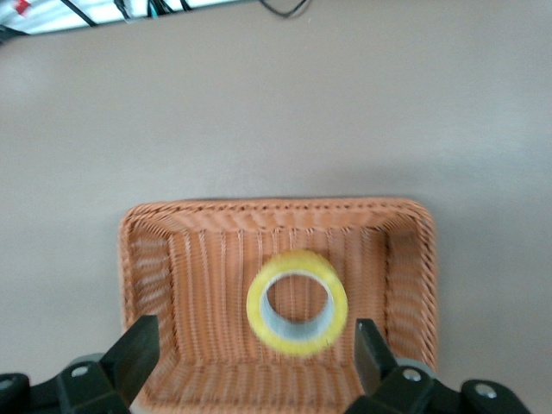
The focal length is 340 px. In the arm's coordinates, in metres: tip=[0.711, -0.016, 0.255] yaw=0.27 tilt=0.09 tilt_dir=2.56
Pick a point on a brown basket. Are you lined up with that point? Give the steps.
Brown basket: at (192, 254)
Spot straight below the gripper: (280, 261)
Gap right in the picture ≈ -0.115 m
Gap up in the picture ≈ 0.001 m
Picture right, in the arm's axes = (cos(yaw), sin(yaw)) = (cos(0.27), sin(0.27)) = (0.964, 0.267)
Picture up, in the arm's axes = (-sin(yaw), cos(yaw)) = (-0.267, 0.964)
Move = gap right × picture right + gap up × picture up = -0.115 × (0.964, 0.267) + 0.001 × (-0.267, 0.964) = (-0.111, -0.030) m
Target = tip + move = (0.711, -0.016) + (-0.111, -0.030) = (0.600, -0.046) m
Length of the move = √((-0.111)² + (-0.030)²) = 0.115 m
Lined up (within 0.02 m)? 0.115 ≥ 0.02, so no
